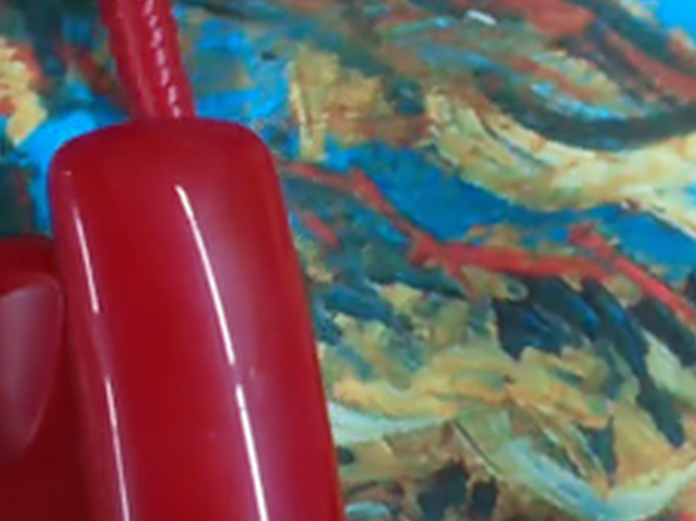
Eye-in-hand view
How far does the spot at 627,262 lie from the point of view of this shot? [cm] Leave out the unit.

34.2

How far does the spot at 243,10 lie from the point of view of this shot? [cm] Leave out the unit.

32.0

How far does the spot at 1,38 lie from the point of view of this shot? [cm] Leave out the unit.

31.1

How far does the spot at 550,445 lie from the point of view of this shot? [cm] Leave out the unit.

34.3

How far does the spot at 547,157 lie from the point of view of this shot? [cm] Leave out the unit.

33.4

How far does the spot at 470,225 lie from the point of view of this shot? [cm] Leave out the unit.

33.5

